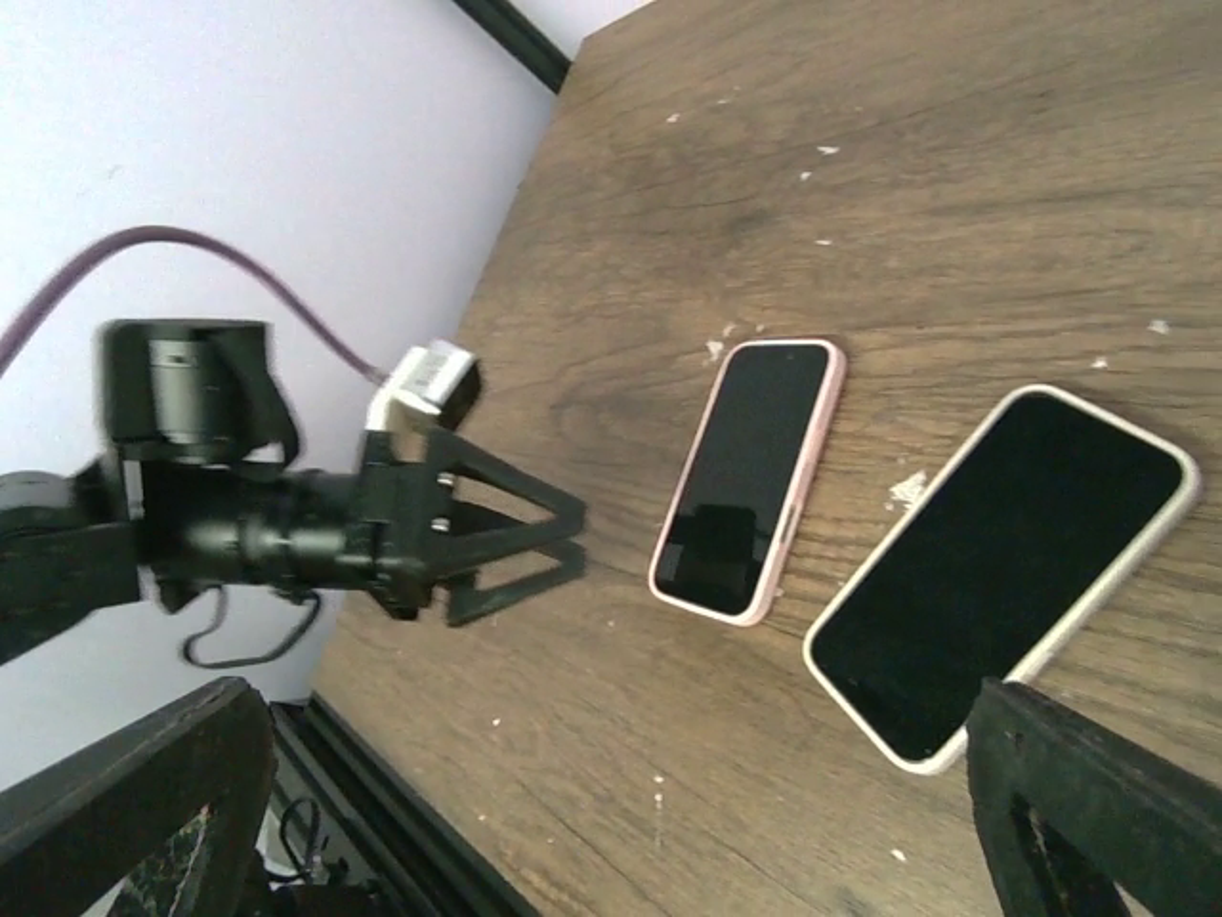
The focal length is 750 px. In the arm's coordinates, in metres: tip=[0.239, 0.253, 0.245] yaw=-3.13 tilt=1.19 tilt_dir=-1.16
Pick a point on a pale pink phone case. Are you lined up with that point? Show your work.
Pale pink phone case: pixel (825, 405)
Going straight down, the gripper lands at: (1126, 864)
Offset right in the picture ~ -0.062 m
Offset up in the picture ~ 0.204 m
Picture right, in the arm's axes = (cos(yaw), sin(yaw)) = (cos(-3.13), sin(-3.13)) = (-1.000, -0.012)
Picture up, in the arm's axes = (-sin(yaw), cos(yaw)) = (0.012, -1.000)
Move = offset right * picture right + offset up * picture up = -0.062 * (-1.000, -0.012) + 0.204 * (0.012, -1.000) = (0.064, -0.203) m
New position = tip + move = (0.239, 0.253) + (0.064, -0.203) = (0.303, 0.050) m
Distance to move = sqrt(0.064**2 + (-0.203)**2) = 0.213 m
Lined up (within 0.02 m)? 0.213 >= 0.02, so no
